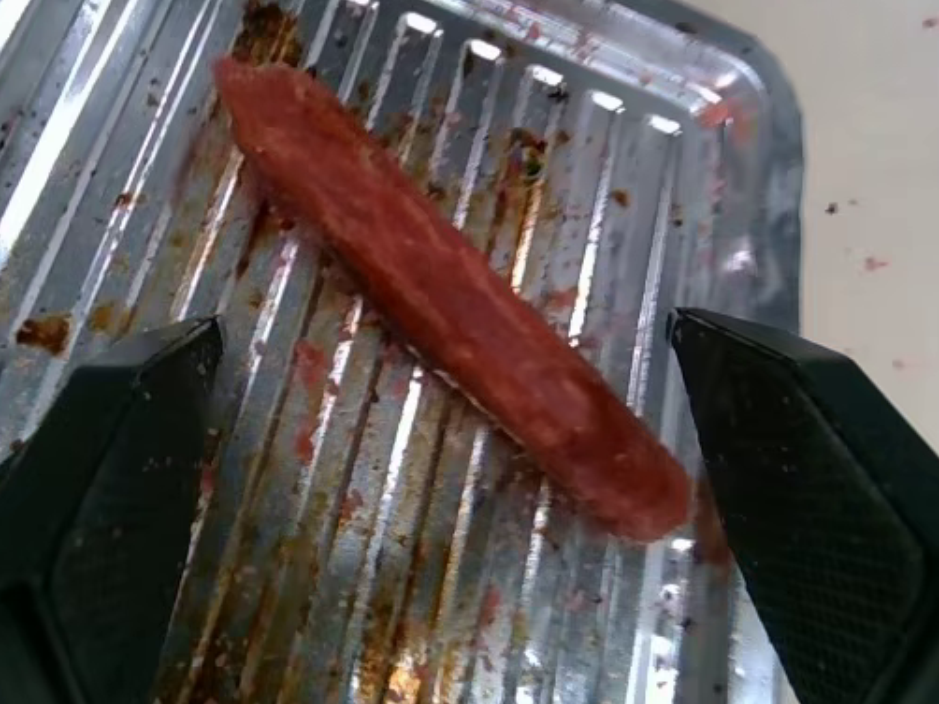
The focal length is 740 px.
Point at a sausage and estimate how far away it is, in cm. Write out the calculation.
Pixel: (322, 169)
Endpoints: (222, 63), (667, 530)
Span in pixels = sqrt((667 - 222)**2 + (530 - 63)**2) = 645 px
Actual span ~ 10.2 cm
Distance = focal length * actual span / span in pixels = 740 * 10.2 / 645 = 11.7 cm
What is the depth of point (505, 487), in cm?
11.7
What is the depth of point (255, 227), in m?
0.119
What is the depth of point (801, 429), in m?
0.071
